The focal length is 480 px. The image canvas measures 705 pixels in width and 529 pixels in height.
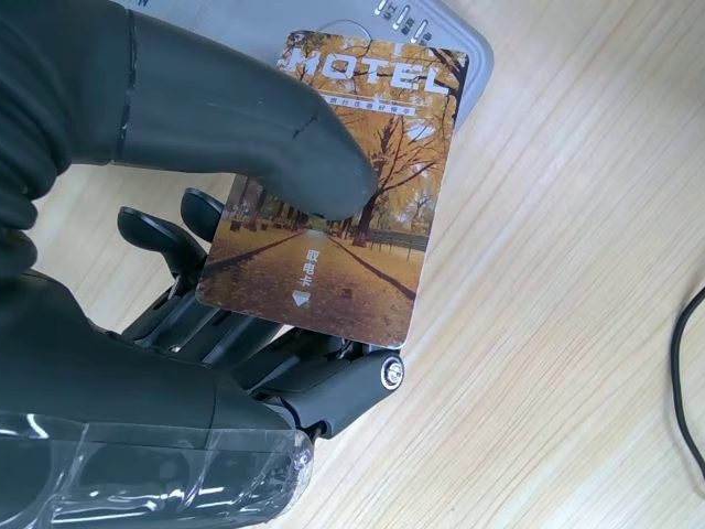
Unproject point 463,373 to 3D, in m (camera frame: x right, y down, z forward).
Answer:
(0.060, 0.059, 0.257)

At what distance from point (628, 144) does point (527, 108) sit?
60mm

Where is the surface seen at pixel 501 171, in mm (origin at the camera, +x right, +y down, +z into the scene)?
(75, -46, 236)

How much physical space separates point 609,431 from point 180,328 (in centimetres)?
26.1

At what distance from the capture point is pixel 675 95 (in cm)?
23.8

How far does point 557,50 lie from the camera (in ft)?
0.74

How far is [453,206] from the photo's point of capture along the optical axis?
0.24m

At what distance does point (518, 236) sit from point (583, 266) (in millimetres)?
43

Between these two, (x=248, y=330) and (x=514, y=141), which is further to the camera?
(x=514, y=141)

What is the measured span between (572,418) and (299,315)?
8.57 inches

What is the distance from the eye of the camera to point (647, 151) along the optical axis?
0.799 ft

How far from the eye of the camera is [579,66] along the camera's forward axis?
22.9 cm

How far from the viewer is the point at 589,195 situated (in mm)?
245

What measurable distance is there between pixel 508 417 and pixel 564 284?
0.08 metres

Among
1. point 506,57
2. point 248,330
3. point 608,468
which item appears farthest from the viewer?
point 608,468

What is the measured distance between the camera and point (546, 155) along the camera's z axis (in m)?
0.24

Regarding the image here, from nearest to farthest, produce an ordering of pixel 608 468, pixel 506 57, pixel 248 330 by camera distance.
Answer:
pixel 248 330, pixel 506 57, pixel 608 468

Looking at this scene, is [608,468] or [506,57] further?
[608,468]

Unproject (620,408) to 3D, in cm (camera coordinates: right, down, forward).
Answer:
(16.2, 8.7, 28.0)

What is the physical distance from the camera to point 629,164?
244 millimetres

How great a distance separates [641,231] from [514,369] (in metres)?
0.10

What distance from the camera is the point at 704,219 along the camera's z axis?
25.7 centimetres
